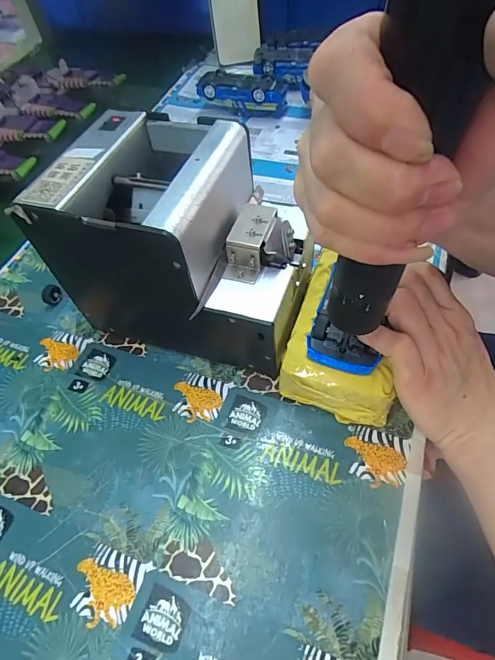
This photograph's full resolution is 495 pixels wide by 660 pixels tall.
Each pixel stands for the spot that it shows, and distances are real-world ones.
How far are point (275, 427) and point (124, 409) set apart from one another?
0.416ft

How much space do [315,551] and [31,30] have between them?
1205 millimetres

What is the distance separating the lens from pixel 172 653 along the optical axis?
21.7cm

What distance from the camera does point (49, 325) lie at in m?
0.37

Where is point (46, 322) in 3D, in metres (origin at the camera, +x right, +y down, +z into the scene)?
(-0.200, -0.007, 0.374)

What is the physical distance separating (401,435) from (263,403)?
0.11m

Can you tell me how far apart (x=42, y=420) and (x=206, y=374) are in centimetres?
14.2

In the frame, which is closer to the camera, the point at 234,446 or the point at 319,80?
the point at 319,80

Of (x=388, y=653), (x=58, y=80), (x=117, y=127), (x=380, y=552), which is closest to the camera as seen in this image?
(x=388, y=653)

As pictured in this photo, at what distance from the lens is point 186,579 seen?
0.24 metres

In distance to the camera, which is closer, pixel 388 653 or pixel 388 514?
pixel 388 653

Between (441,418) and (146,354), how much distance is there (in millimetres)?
245

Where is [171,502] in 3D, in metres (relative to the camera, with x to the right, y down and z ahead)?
(-0.055, 0.124, 0.267)

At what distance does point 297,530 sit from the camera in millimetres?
250

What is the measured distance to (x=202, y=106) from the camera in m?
0.60

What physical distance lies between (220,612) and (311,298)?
0.23 m

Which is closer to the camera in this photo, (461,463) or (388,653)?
(388,653)

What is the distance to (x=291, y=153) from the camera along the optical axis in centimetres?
50.1

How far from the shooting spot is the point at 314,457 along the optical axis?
27.7 centimetres

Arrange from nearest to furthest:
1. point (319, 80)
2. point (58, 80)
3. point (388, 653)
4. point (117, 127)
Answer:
point (319, 80) → point (388, 653) → point (117, 127) → point (58, 80)

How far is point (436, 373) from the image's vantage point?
25.1 centimetres

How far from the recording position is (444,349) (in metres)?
0.26

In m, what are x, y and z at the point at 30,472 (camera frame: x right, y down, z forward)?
(-0.168, 0.110, 0.288)
